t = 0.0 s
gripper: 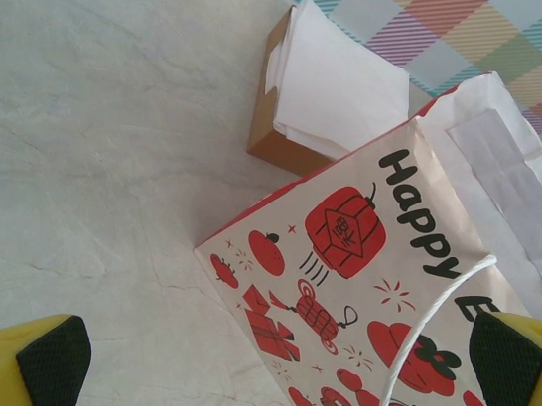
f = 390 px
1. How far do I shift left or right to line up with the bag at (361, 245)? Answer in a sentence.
I need to move sideways to line up with the bag at (361, 245), and the move is 1.8 inches right.
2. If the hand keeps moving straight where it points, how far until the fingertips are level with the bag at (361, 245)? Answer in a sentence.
The approach-axis offset between the TCP and the bag at (361, 245) is 4.4 inches.
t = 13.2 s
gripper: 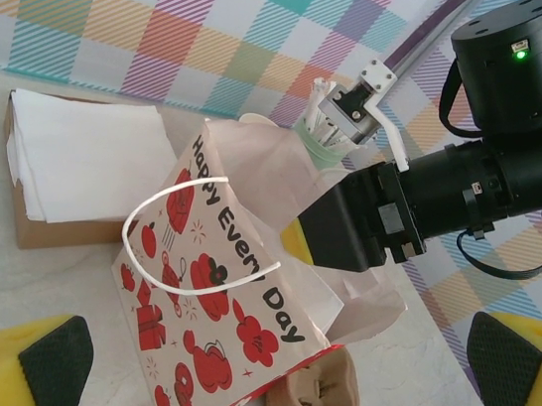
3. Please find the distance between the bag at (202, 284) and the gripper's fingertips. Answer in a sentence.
The bag at (202, 284) lies roughly 10.2 inches from the fingertips.
